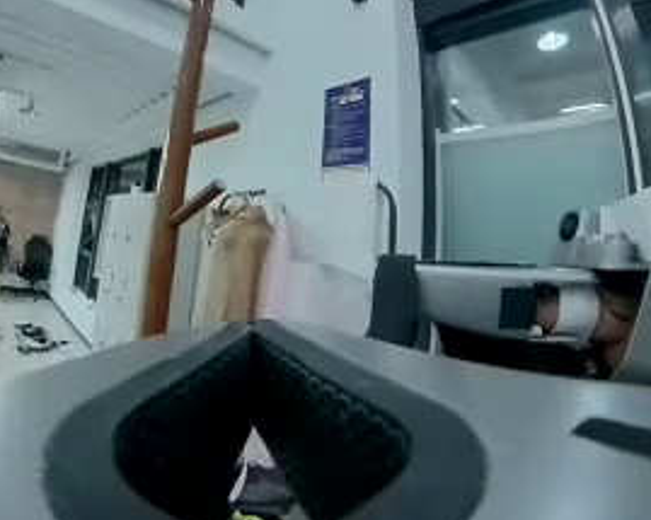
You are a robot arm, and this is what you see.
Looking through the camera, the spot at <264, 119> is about 2.25 metres away.
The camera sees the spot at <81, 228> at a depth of 5.10 metres.
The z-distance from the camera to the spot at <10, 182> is 4.63 metres.
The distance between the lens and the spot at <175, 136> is 0.42 metres.
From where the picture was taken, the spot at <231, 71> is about 2.11 metres away.
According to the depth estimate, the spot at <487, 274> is 0.17 metres from the camera.
